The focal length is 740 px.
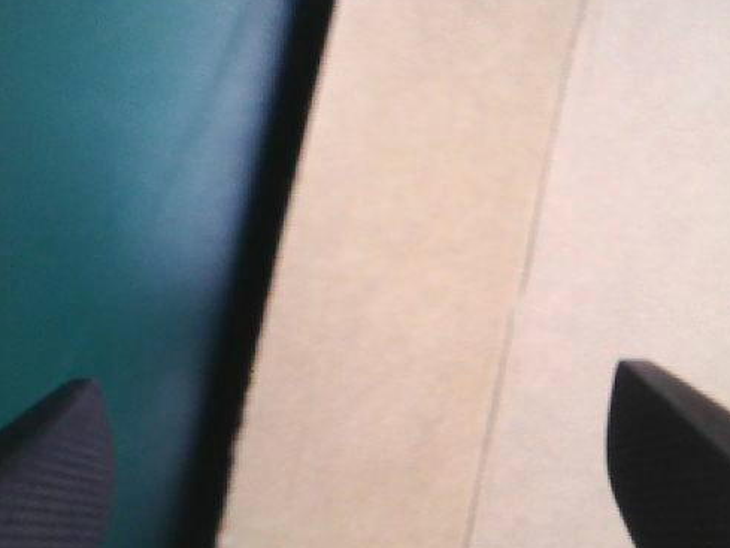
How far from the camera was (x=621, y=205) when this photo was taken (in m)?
0.256

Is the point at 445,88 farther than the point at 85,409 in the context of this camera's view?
Yes

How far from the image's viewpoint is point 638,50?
25.1cm

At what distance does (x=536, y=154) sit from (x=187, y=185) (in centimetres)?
11.2

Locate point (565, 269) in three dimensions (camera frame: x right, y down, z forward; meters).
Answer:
(0.067, -0.002, 0.251)

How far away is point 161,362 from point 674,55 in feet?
0.650

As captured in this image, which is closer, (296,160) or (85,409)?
(85,409)

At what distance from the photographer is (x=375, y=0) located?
7.59 inches

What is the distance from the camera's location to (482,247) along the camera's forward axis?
235 mm

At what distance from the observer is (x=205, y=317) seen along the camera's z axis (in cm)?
21.4

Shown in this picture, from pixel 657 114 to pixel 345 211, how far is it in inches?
5.01

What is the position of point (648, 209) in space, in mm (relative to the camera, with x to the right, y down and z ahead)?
(99, -23, 260)

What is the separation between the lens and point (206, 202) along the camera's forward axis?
21.1cm

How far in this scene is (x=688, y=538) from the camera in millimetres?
99

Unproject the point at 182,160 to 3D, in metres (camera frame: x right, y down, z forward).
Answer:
(-0.052, -0.032, 0.208)

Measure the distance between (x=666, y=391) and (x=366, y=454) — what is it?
12.4 cm

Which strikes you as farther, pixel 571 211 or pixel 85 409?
pixel 571 211

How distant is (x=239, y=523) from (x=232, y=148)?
10.1 cm

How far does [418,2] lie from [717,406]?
0.142m

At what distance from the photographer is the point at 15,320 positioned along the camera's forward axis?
0.647ft

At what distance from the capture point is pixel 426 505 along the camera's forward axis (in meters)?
0.236
